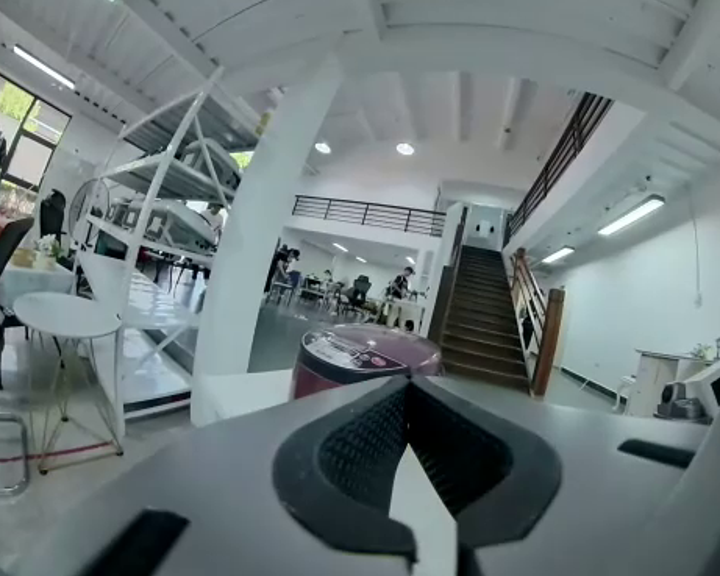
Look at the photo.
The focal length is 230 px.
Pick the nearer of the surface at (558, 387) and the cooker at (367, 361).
cooker at (367, 361)

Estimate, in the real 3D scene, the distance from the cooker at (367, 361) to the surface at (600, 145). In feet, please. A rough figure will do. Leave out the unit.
9

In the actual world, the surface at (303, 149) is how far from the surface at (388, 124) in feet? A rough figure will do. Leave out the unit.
22

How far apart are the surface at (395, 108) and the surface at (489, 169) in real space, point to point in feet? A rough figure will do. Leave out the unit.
12

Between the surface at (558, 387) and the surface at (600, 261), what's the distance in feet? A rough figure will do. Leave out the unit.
7

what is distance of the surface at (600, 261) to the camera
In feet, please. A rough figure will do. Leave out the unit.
9

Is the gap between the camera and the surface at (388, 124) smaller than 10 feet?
No.

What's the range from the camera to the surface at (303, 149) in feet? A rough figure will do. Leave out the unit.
5

